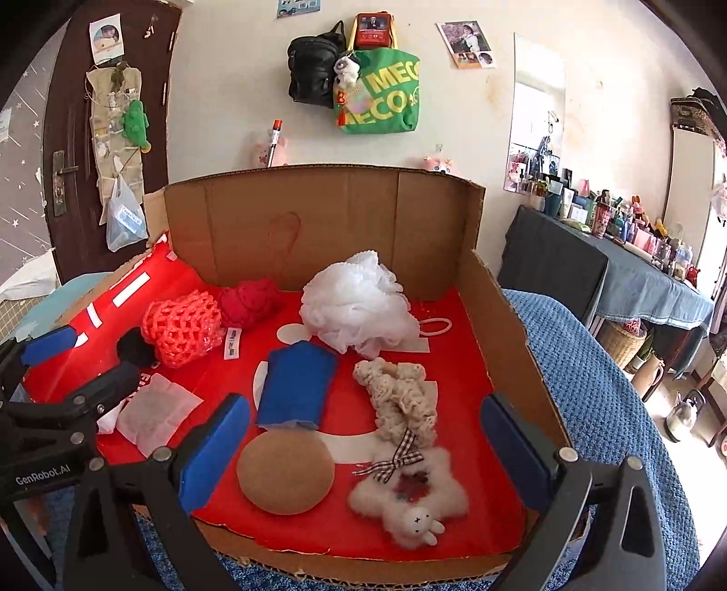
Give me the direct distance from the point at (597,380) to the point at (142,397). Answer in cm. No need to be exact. Somewhere around 40 cm.
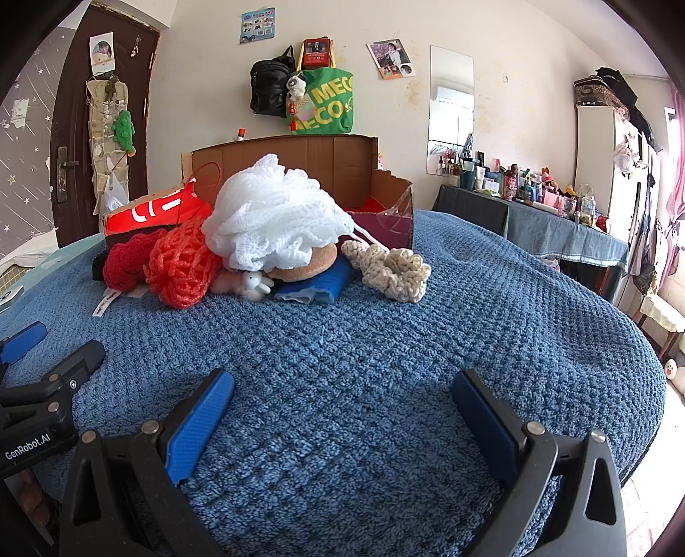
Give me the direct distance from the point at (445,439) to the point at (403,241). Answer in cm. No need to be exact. Somewhere around 19 cm.
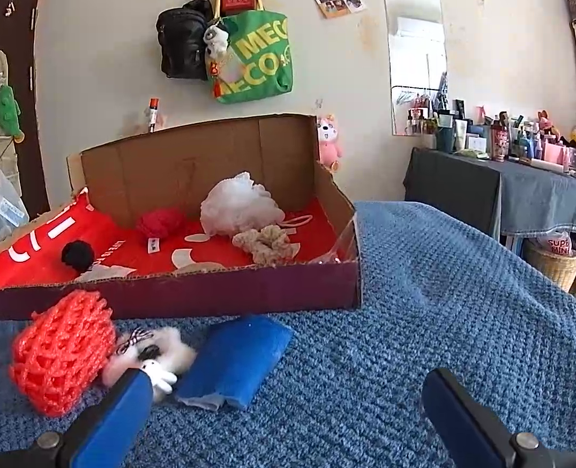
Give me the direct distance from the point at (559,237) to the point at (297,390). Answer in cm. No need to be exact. Somewhere around 151 cm.
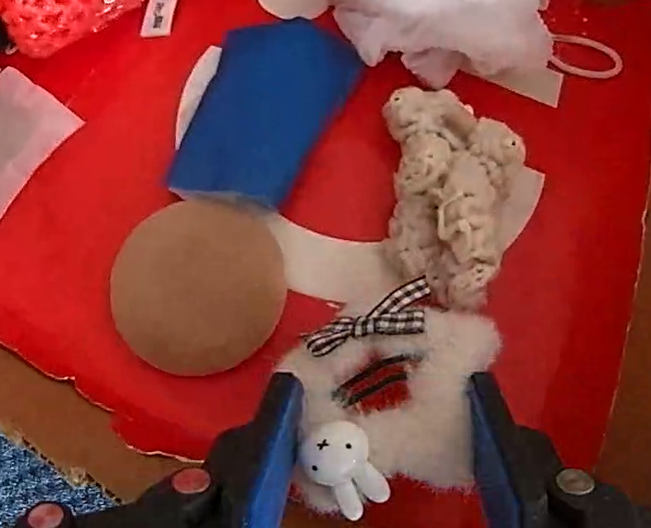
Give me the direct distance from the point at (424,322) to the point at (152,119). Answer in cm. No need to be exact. Somewhere around 12 cm.
